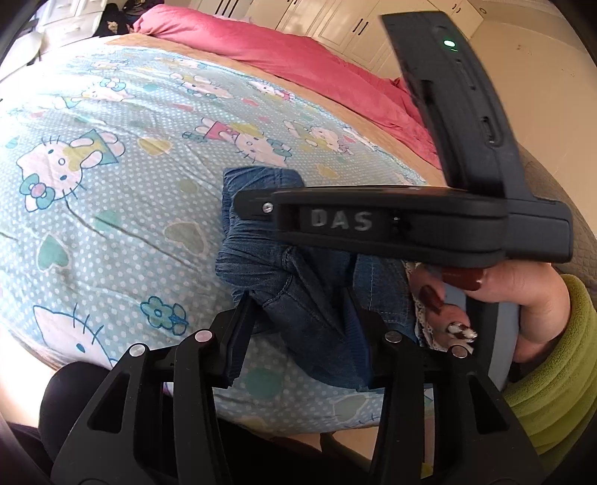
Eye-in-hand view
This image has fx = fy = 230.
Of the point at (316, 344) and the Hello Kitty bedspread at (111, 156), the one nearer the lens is the point at (316, 344).
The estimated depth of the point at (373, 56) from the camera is 1946 mm.
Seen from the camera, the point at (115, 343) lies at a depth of 86 mm.
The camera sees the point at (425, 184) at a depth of 524 mm.
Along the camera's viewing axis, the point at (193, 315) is 116 mm out.
